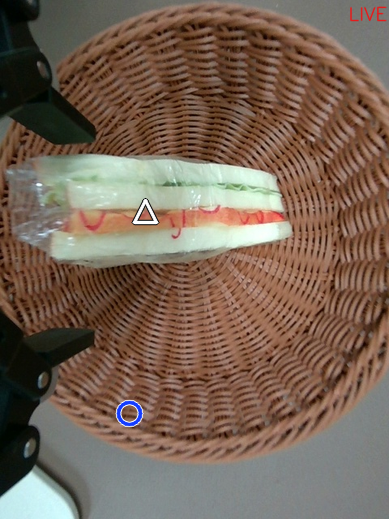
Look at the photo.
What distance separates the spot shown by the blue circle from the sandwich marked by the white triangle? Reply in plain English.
The vector from the spot shown by the blue circle to the sandwich marked by the white triangle has a length of 14.5 cm.
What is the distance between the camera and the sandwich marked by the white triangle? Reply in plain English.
The depth at the sandwich marked by the white triangle is 15.3 cm.
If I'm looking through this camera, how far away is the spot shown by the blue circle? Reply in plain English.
The distance from the camera to the spot shown by the blue circle is 21.5 cm.
